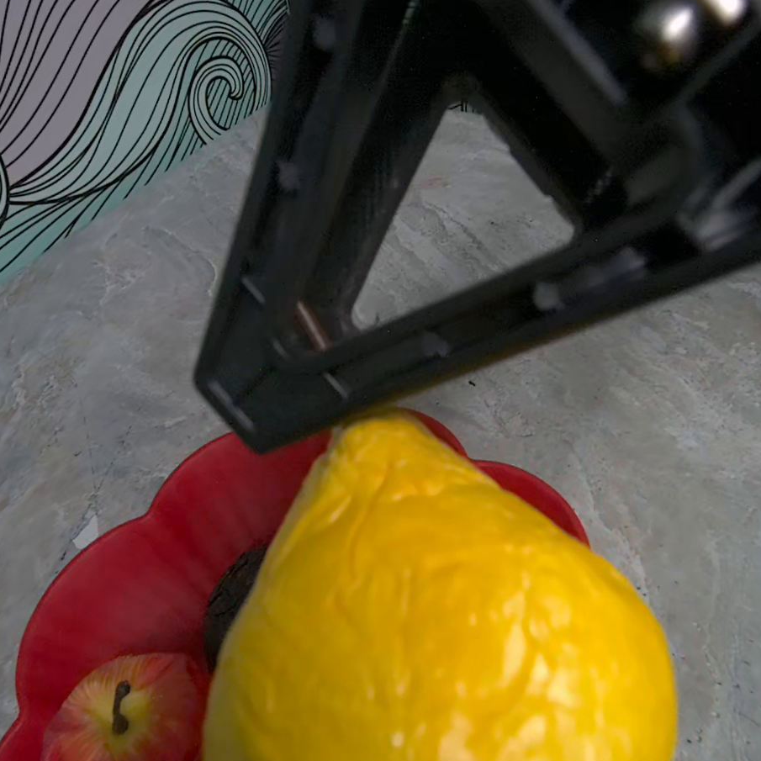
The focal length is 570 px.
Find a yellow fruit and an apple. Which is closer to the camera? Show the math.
Yellow fruit: at (441, 714), depth: about 5.4 cm
Apple: at (122, 738), depth: about 19.4 cm
Compare the depths: 5.4 < 19.4
Answer: yellow fruit
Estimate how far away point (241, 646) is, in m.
0.064
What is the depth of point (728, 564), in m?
0.282
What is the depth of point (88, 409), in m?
0.409
